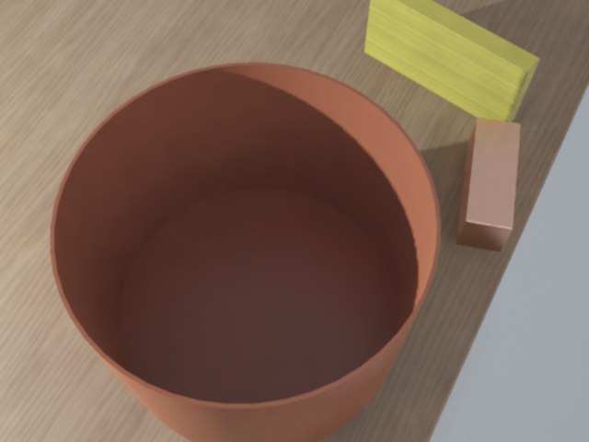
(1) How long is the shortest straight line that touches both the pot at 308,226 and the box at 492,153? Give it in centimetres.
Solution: around 5.7 cm
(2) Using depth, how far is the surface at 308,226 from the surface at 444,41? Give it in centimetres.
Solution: around 18.8 cm
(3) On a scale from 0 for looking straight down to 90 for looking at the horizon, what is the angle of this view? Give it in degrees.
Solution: around 28 deg
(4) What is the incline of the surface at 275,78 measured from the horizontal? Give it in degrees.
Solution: around 89 deg
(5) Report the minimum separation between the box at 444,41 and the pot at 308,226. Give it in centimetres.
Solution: around 14.6 cm
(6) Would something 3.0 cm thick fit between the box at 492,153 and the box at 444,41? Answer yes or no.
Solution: no
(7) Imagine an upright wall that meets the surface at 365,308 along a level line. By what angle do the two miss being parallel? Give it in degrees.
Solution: around 90 deg
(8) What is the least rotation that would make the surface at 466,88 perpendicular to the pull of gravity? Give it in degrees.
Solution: around 90 deg
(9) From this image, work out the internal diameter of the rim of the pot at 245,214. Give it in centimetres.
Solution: around 22.2 cm
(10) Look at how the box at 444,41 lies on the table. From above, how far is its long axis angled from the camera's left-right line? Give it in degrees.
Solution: around 38 deg
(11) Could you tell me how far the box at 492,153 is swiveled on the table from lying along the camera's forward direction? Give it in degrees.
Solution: around 12 deg
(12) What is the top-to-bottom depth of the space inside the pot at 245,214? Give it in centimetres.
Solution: around 15.0 cm
